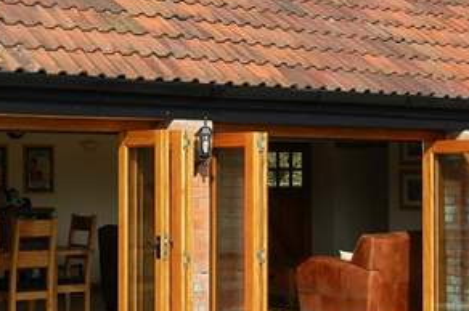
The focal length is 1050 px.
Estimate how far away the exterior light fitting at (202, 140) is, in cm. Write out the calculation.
Edge pixels: (204, 120), (203, 165)
Actual size ~ 33.9 cm
Apparent size = sqrt((204 - 203)**2 + (165 - 120)**2) = 45 px
Distance = focal length * actual size / apparent size = 1050 * 33.9 / 45 = 791.0 cm
